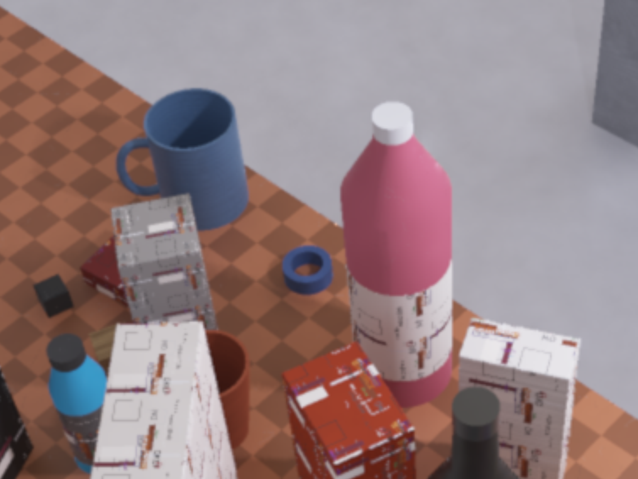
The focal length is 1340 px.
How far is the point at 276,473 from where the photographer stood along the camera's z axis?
1159 mm

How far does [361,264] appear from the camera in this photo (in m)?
1.073

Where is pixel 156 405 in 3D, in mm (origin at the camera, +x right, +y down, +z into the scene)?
(-104, 106, 854)

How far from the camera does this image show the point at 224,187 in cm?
133.1

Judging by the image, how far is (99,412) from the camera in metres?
1.114

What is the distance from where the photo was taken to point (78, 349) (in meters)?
1.076

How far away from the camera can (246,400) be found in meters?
1.143

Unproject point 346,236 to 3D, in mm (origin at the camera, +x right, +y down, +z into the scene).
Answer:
(22, -3, 1072)

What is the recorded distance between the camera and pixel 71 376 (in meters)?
1.083

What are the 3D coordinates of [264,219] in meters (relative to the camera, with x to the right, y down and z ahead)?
(-0.055, -0.021, 1.368)

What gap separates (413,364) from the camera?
115.0 cm

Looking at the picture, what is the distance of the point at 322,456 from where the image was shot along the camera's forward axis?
995 mm
